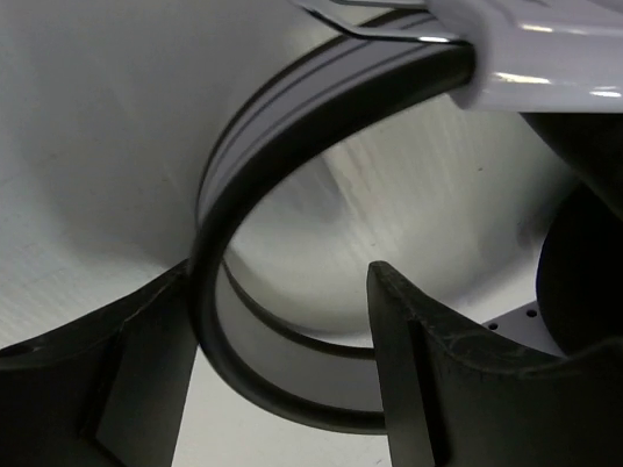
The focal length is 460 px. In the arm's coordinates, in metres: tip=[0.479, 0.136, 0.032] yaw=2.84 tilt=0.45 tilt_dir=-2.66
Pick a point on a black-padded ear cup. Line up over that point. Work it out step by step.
Black-padded ear cup: pixel (606, 286)
Spot straight below the gripper: (276, 251)
Offset right in the picture ~ 0.125 m
Offset up in the picture ~ -0.025 m
Picture right, in the arm's axes = (cos(yaw), sin(yaw)) = (cos(2.84), sin(2.84)) = (-0.955, 0.297)
Picture up, in the arm's axes = (-sin(yaw), cos(yaw)) = (-0.297, -0.955)
Move = offset right * picture right + offset up * picture up = 0.125 * (-0.955, 0.297) + (-0.025) * (-0.297, -0.955) = (-0.112, 0.061) m
New position = tip + move = (0.479, 0.136) + (-0.112, 0.061) = (0.367, 0.197) m
Length of the move = sqrt((-0.112)**2 + 0.061**2) = 0.128 m
Lined up before the move (within 0.02 m)? 0.128 >= 0.02, so no
